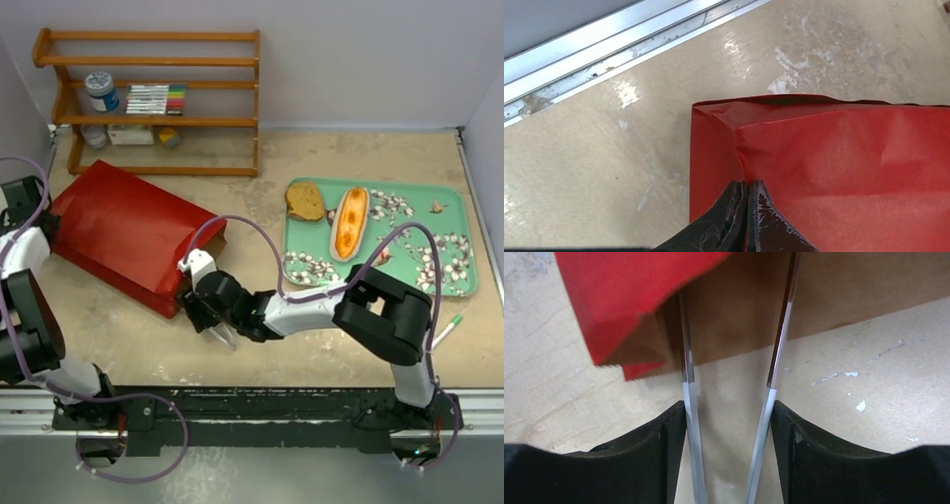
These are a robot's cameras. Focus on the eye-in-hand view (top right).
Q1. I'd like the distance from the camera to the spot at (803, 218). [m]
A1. 0.168 meters.

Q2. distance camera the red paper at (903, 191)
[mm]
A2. 177 millimeters.

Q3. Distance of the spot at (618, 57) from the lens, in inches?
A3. 9.7 inches.

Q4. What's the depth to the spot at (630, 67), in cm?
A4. 22.1 centimeters.

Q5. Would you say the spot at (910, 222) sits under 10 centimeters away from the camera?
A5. No.

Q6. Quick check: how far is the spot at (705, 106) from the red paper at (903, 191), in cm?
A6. 12.5 centimeters.

